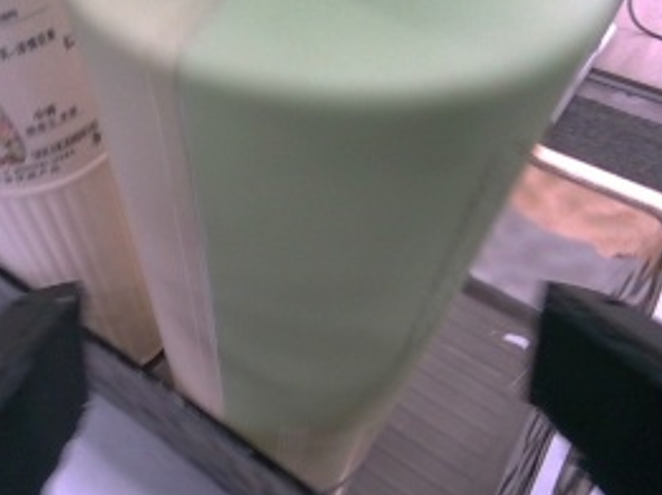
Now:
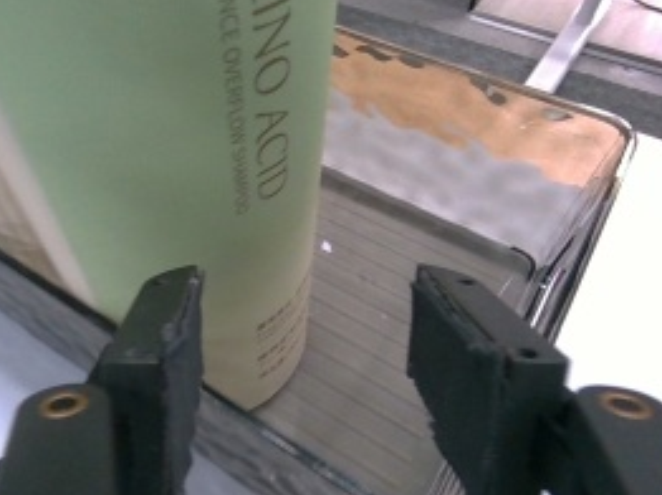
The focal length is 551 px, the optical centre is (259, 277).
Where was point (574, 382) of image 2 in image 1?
hidden
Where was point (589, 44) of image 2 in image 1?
[594, 69]
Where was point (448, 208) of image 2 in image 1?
[486, 272]
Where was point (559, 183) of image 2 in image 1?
[597, 256]
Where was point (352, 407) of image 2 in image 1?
[394, 467]
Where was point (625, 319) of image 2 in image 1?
hidden
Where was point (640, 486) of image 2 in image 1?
on the gripper
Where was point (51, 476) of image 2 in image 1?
on the gripper
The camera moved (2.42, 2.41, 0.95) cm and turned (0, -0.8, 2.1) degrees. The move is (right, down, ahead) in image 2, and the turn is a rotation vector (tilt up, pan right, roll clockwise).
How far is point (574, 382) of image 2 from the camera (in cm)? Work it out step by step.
Same point in image 1: hidden, so can't triangulate
Estimated depth: about 20.9 cm
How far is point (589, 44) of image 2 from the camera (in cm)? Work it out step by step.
Same point in image 1: (594, 69)
Lens distortion: small
With the camera's turn undone = (594, 69) rotated by (0, 0.8, -2.1) degrees = (597, 55)
Shift in y = 55 - 44 = 11 px
Pixels from centre = 55 - 277 = -222 px
Depth = (focal length * move down - pixels from centre * move ahead) / shift = (551 * 2.41 - (-222) * 0.95) / 11 = (1327.91 - (-210.9)) / 11 = 1538.81 / 11 = 139.9 cm
